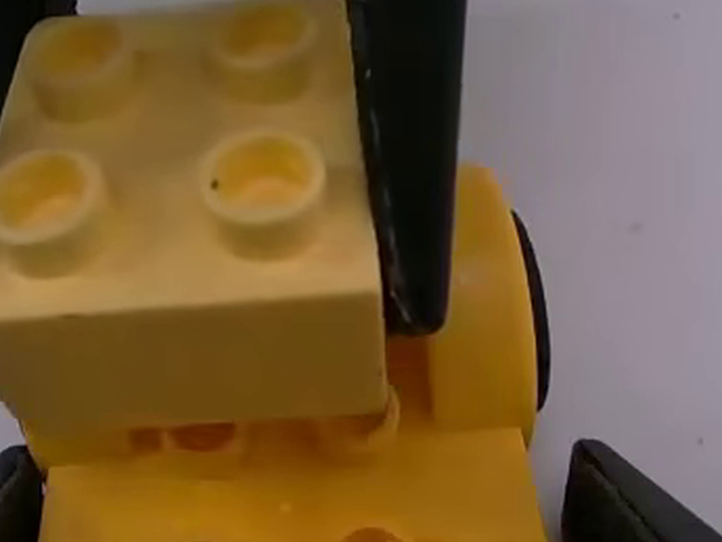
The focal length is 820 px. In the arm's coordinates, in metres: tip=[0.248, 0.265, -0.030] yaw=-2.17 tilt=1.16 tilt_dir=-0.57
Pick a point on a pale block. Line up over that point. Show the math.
Pale block: at (181, 346)
Where the gripper would land: (310, 494)
Gap right in the image ≈ -0.007 m
Gap up in the image ≈ -0.002 m
Image right, in the arm's axes = (cos(yaw), sin(yaw)) = (cos(-2.17), sin(-2.17)) = (-0.564, -0.826)
Image up, in the arm's axes = (-sin(yaw), cos(yaw)) = (0.826, -0.564)
Move = gap right × image right + gap up × image up = -0.007 × (-0.564, -0.826) + (-0.002) × (0.826, -0.564) = (0.002, 0.007) m
New position = tip + move = (0.248, 0.265) + (0.002, 0.007) = (0.250, 0.272) m
Length of the move = √(0.002² + 0.007²) = 0.007 m
Lined up to begin with (within 0.02 m)? 0.007 < 0.02, so yes
